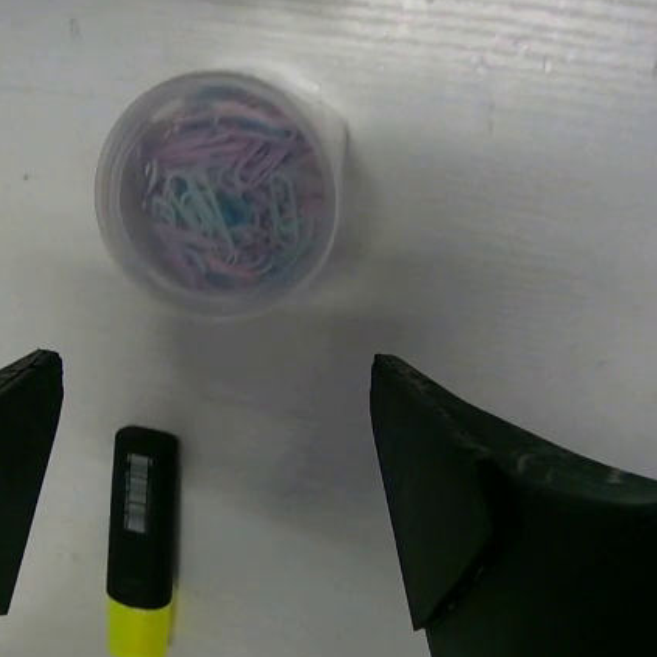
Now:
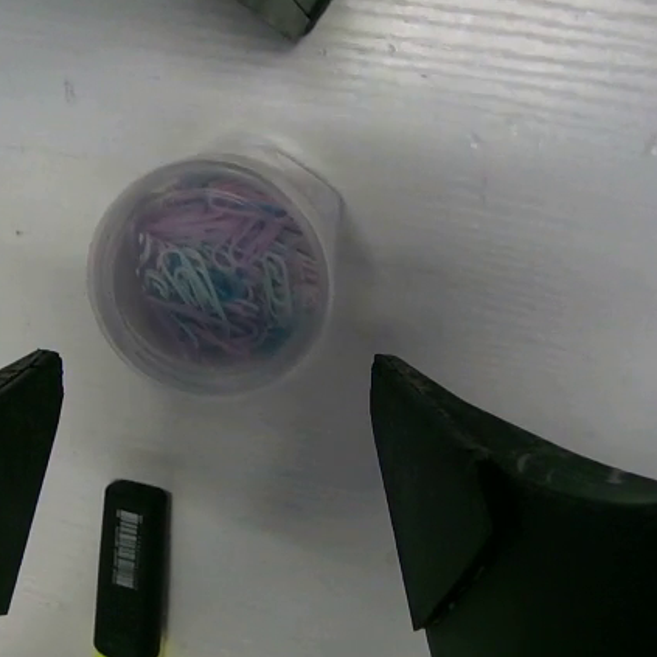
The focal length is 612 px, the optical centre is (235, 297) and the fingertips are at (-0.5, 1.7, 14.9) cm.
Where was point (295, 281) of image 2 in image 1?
[302, 203]
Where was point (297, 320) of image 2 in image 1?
[303, 245]
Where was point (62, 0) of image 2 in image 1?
out of view
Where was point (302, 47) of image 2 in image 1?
out of view
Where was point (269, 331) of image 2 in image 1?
[275, 258]
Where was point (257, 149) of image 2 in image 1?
[261, 73]
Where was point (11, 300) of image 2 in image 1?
[18, 247]
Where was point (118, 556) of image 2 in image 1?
[129, 501]
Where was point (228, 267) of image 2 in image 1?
[234, 190]
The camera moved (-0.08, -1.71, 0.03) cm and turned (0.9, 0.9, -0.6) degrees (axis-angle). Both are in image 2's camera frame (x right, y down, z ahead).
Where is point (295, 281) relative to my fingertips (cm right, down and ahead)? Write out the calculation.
Same point in image 1: (302, 203)
Lens distortion: small
Corrected for the turn = (302, 203) rotated by (-0.9, -0.9, 0.6) degrees = (293, 214)
Parallax in y = 214 - 281 = -67 px
Pixels from centre = 214 - 297 = -83 px
Depth = (focal length * move down - pixels from centre * move ahead) / parallax = (612 * (-1.71) - (-83) * 0.03) / (-67) = (-1046.52 - (-2.49)) / (-67) = -1044.03 / (-67) = 15.6 cm
Right of the camera = (x - centre x) * depth / focal length = (295 - 235) * 15.6 / 612 = 1.5 cm
Down from the camera = (y - centre y) * depth / focal length = (281 - 297) * 15.6 / 612 = -0.4 cm
Offset = (right, down, depth) - fingertips = (1.5, -0.4, 15.6) - (-0.5, 1.7, 14.9) = (2.0, -2.1, 0.7) cm
Between the fingers? no
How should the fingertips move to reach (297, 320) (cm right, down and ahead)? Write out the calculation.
Same point in image 1: (303, 245)
Lens distortion: small
Corrected for the turn = (303, 245) rotated by (-0.9, -0.9, 0.6) degrees = (294, 255)
Parallax in y = 255 - 320 = -65 px
Pixels from centre = 255 - 297 = -42 px
Depth = (focal length * move down - pixels from centre * move ahead) / parallax = (612 * (-1.71) - (-42) * 0.03) / (-65) = (-1046.52 - (-1.26)) / (-65) = -1045.26 / (-65) = 16.1 cm
Right of the camera = (x - centre x) * depth / focal length = (297 - 235) * 16.1 / 612 = 1.6 cm
Down from the camera = (y - centre y) * depth / focal length = (320 - 297) * 16.1 / 612 = 0.6 cm
Offset = (right, down, depth) - fingertips = (1.6, 0.6, 16.1) - (-0.5, 1.7, 14.9) = (2.1, -1.1, 1.2) cm
Between the fingers? no
